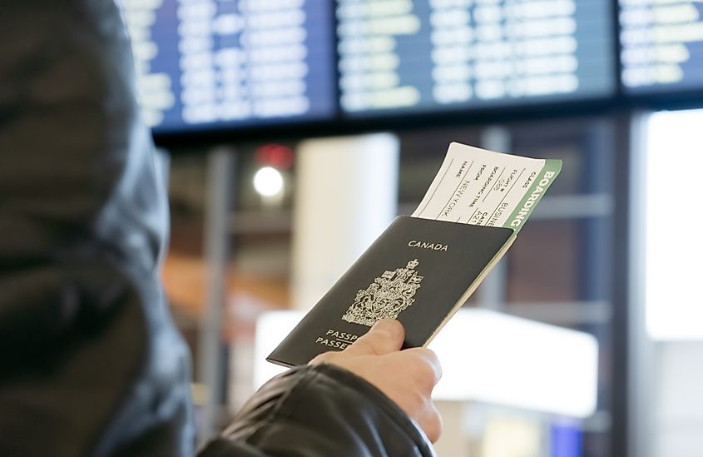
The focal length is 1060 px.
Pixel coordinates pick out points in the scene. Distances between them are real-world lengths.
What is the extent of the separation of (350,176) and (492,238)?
2.95m

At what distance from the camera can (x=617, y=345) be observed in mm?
2027

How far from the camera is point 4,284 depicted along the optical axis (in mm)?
509

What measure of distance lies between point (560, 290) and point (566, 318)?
186mm

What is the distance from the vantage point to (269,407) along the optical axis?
662 millimetres

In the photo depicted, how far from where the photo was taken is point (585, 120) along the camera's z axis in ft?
5.93

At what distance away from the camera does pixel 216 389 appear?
23.8 feet

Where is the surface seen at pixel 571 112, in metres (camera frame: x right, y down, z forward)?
(0.37, -0.20, 1.79)

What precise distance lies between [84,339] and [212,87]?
164 cm

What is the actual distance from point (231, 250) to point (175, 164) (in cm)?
88

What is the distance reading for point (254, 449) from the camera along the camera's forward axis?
61cm

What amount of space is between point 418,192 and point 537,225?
2.61 ft

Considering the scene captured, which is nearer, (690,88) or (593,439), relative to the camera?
(690,88)

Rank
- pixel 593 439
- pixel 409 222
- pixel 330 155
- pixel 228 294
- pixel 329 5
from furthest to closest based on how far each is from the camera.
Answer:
1. pixel 228 294
2. pixel 593 439
3. pixel 330 155
4. pixel 329 5
5. pixel 409 222

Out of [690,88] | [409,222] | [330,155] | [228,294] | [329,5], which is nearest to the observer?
[409,222]

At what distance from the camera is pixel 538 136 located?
21.9ft

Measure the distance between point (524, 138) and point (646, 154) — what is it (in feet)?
15.7

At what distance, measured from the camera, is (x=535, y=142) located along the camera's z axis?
6.68m

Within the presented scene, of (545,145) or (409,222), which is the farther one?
(545,145)

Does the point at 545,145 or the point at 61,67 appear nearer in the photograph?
the point at 61,67

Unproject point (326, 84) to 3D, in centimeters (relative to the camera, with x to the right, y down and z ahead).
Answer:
(-5, -27, 201)

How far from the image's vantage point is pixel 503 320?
207 centimetres

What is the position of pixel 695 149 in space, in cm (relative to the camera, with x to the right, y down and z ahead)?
(152, -35, 471)
